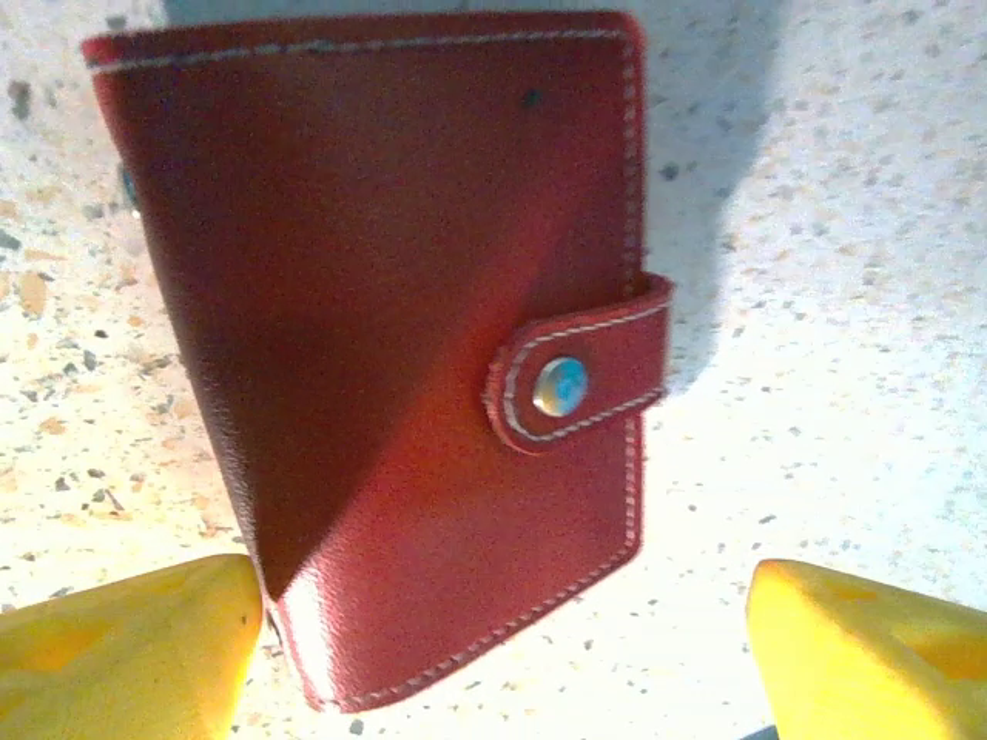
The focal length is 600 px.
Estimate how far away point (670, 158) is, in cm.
11.8
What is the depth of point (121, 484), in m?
0.095
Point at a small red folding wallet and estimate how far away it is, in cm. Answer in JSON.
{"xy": [389, 201], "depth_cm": 7.7}
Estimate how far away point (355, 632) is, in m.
0.097
